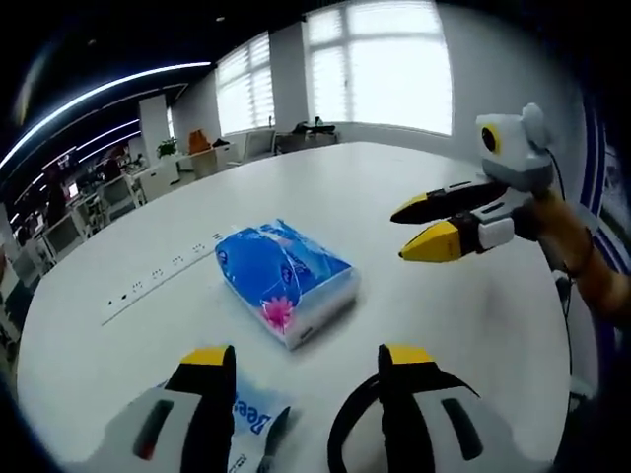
**Check the photo: how much farther is the surface at (247, 119) than the surface at (205, 181)?**
8.3 feet.

**Check the photo: how much farther is the surface at (239, 127) than the surface at (151, 192)?**
4.9 feet.

**Check the photo: how much farther is the surface at (404, 99) than the surface at (470, 346)?**
4.8 feet.

**Could you work out the distance between the surface at (239, 127) and the surface at (247, 119)?**
1.1 feet.

**How far is the surface at (473, 124) to the surface at (470, 346)?**
7.0 feet.

**What depth does the camera see the surface at (473, 124) at?**
4.1 feet.

**Not the pixel distance, the real one: how far is the surface at (151, 192) from the surface at (404, 99)?**
10.3 feet.

